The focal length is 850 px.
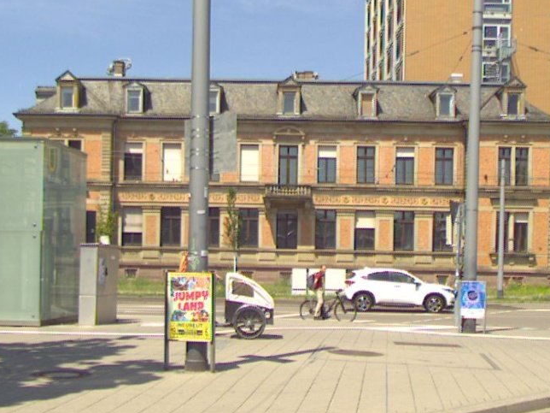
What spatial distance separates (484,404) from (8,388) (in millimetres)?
5175

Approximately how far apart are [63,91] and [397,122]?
22.4 m

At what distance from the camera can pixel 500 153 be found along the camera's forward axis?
56167mm

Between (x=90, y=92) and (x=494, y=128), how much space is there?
27.0 meters

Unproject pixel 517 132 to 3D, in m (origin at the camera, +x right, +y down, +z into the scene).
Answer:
(15.69, -4.53, 56.12)

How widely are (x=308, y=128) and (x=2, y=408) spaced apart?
49.7 metres

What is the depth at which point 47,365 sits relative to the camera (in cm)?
1111

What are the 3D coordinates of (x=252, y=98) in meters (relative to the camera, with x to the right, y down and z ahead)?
(-1.61, -7.01, 58.24)

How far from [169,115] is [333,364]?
1817 inches

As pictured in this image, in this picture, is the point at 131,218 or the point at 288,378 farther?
the point at 131,218

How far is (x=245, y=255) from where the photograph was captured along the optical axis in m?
56.4

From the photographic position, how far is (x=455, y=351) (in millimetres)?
14122

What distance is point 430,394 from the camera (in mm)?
9474

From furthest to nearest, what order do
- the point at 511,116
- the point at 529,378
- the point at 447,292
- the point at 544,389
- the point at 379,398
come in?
the point at 511,116 > the point at 447,292 > the point at 529,378 > the point at 544,389 > the point at 379,398

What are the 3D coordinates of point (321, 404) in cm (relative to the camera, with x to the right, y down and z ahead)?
(47, 194, 851)

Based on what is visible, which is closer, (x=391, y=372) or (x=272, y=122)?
(x=391, y=372)

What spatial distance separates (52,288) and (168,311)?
9.30m

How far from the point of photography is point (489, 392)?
9.74 m

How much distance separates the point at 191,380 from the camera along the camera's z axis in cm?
988

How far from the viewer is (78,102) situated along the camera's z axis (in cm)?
5671

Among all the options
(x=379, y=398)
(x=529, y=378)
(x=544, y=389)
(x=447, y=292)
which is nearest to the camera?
(x=379, y=398)

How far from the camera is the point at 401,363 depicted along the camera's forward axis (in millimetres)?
11927

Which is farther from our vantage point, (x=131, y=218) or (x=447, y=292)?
(x=131, y=218)
